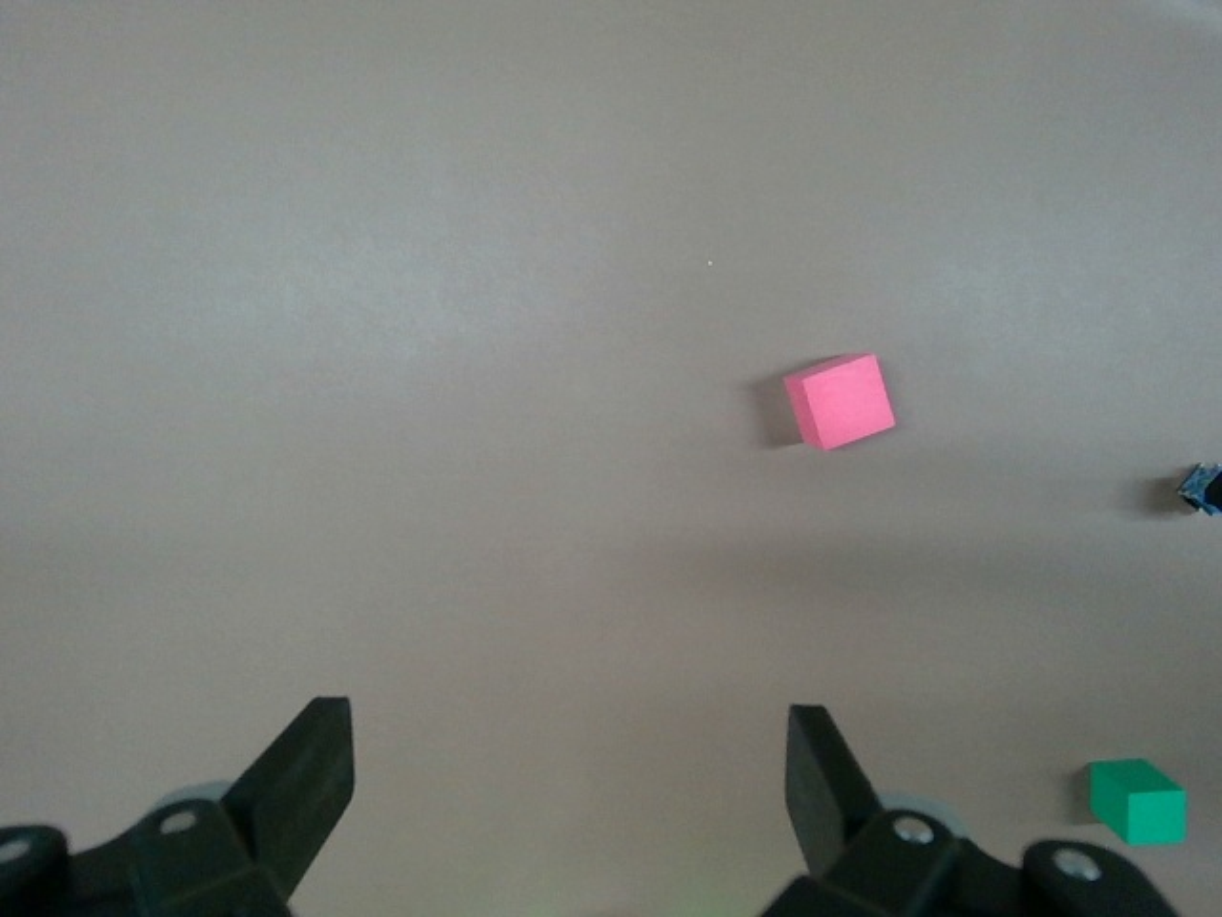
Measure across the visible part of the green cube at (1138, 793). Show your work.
Real size: about 7.2 cm
Edge pixels: (1138, 759), (1138, 843)
Size in the image = 843 - 759 = 84 px
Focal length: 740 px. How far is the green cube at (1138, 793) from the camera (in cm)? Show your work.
Distance = focal length * real size / size in the image = 740 * 7.2 / 84 = 63.4 cm
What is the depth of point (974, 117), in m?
0.598
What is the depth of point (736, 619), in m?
0.660
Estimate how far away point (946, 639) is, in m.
0.662
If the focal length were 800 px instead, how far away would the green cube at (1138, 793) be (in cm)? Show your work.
Distance = focal length * real size / size in the image = 800 * 7.2 / 84 = 68.6 cm
